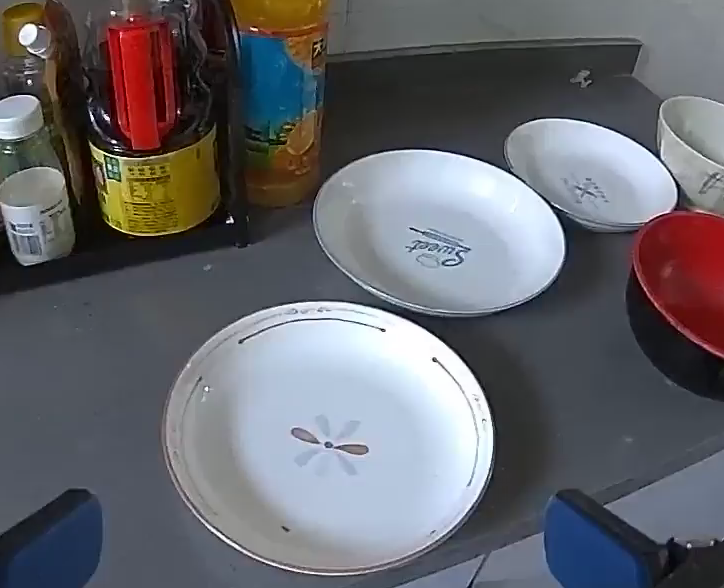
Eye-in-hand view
Prompt: the depth at the surface at (321,443)?
Response: Roughly 18.0 inches from the viewpoint.

Prompt: the depth at the surface at (401,280)?
Response: Roughly 22.6 inches from the viewpoint.

Prompt: the depth at the surface at (623,29)?
Response: Roughly 34.6 inches from the viewpoint.

Prompt: the depth at the surface at (459,443)?
Response: Roughly 17.9 inches from the viewpoint.

